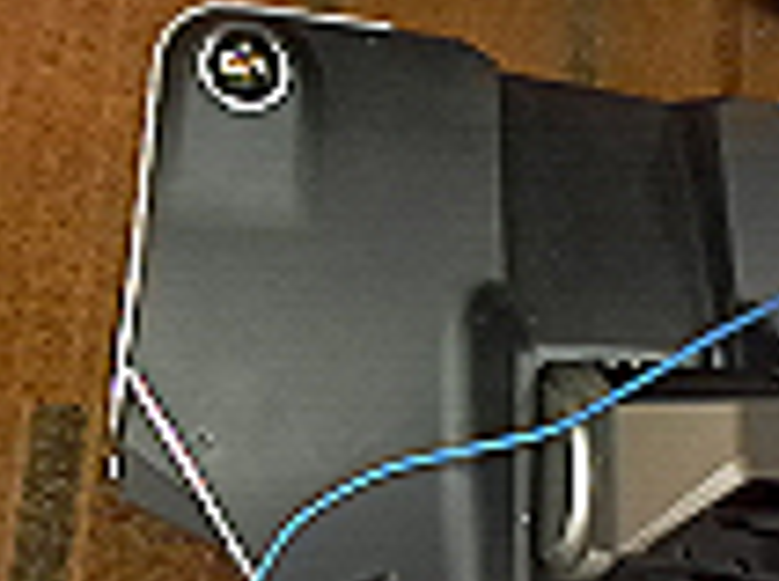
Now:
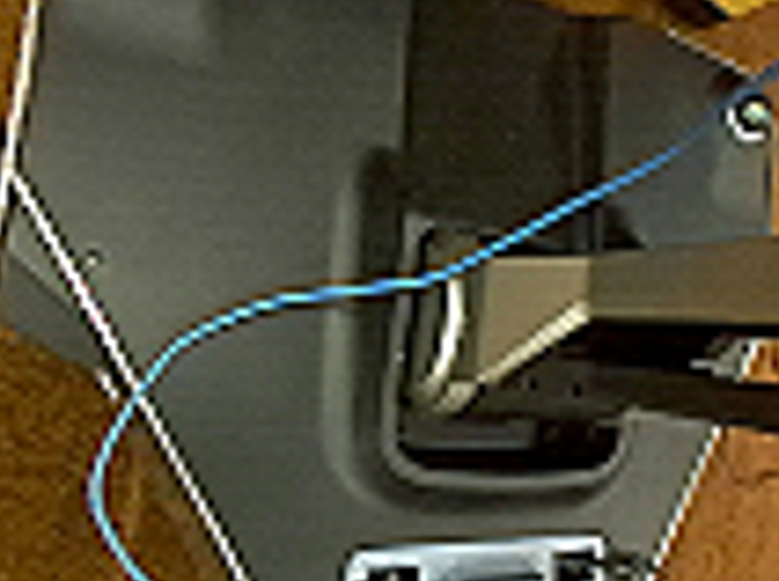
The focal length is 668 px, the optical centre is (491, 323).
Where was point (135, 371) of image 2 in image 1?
[253, 560]
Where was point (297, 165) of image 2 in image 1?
[399, 315]
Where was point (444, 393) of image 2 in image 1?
[582, 559]
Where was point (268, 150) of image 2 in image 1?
[368, 305]
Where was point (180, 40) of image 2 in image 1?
[276, 210]
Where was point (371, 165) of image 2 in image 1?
[474, 302]
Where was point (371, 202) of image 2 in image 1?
[479, 342]
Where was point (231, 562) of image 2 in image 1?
out of view
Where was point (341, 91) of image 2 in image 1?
[438, 231]
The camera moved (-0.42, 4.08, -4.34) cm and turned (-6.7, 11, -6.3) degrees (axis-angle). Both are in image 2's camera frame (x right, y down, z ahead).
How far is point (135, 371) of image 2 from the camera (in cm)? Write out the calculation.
Match in image 1: (253, 560)
Lens distortion: small
Without the rotation = (253, 560) rotated by (6.7, -11, 6.3) degrees = (84, 457)
Parallax in y = 457 - 371 = 86 px
Pixels from centre = 457 - 323 = 134 px
Depth = (focal length * move down - pixels from centre * move ahead) / parallax = (668 * 4.08 - 134 * (-4.34)) / 86 = (2725.44 - (-581.56)) / 86 = 3307 / 86 = 38.5 cm
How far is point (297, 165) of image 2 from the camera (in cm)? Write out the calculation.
Match in image 1: (399, 315)
Lens distortion: small
Without the rotation = (399, 315) rotated by (6.7, -11, 6.3) degrees = (268, 216)
Parallax in y = 216 - 165 = 51 px
Pixels from centre = 216 - 323 = -107 px
Depth = (focal length * move down - pixels from centre * move ahead) / parallax = (668 * 4.08 - (-107) * (-4.34)) / 51 = (2725.44 - 464.38) / 51 = 2261.06 / 51 = 44.3 cm
